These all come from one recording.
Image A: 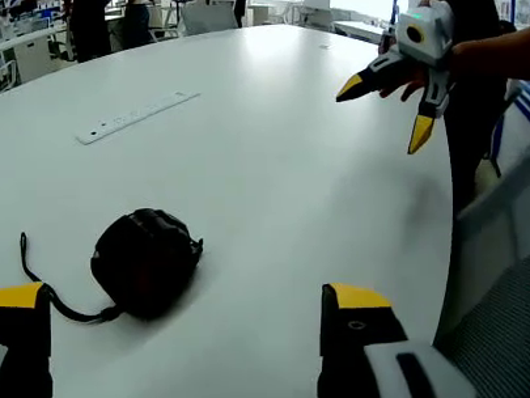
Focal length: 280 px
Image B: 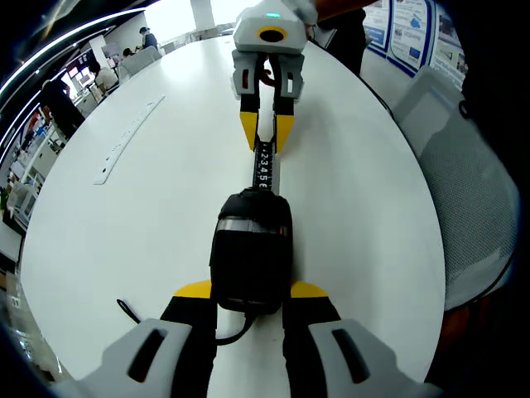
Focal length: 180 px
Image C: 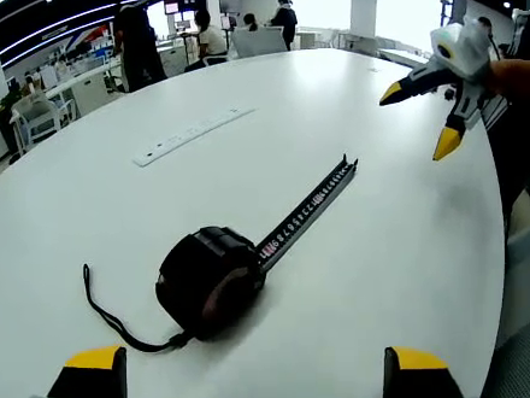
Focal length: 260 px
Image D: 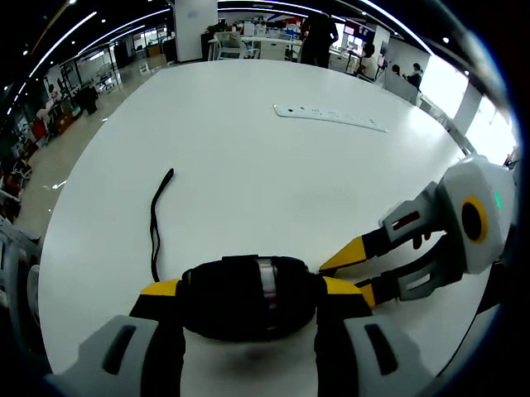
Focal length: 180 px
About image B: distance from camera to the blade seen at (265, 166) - 20.0 cm
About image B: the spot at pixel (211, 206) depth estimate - 19.1 cm
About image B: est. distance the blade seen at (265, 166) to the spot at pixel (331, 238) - 10.9 cm
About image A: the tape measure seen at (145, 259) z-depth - 18.1 cm
